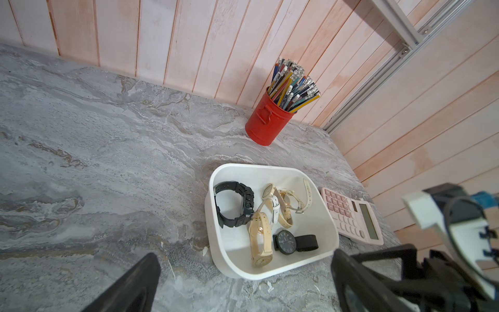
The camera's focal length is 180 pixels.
If a waterline drawn on the image rose steadily from its bottom edge, which of the chunky black watch at (243,190) or the beige watch at (260,258) would it reach first? -> the beige watch
Should a hand pushing the slim black watch at (286,243) toward the gripper rest on its left side, camera's view? -> no
